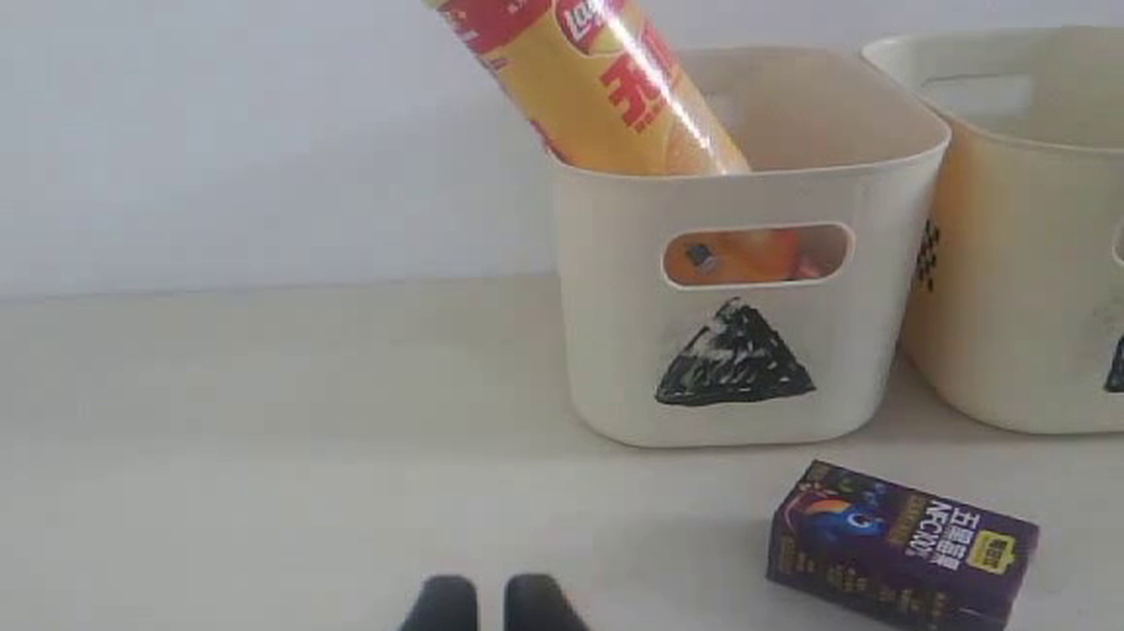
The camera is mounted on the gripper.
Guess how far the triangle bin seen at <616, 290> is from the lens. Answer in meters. The depth is 0.437 meters.
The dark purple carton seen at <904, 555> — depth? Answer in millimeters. About 359 millimeters from the camera.
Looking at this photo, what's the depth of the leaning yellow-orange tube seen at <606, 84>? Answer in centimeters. Maybe 42.1 centimeters.
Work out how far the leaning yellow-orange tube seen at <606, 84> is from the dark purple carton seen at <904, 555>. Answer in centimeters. 23.0 centimeters
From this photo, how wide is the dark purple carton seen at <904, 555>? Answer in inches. The dark purple carton seen at <904, 555>: about 2.2 inches.
